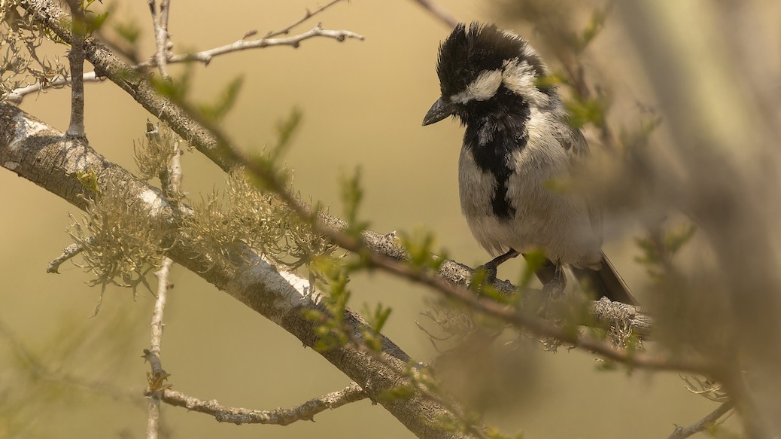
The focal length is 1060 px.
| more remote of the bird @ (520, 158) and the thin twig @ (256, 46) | bird |
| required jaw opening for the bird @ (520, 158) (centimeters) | 4.4 |
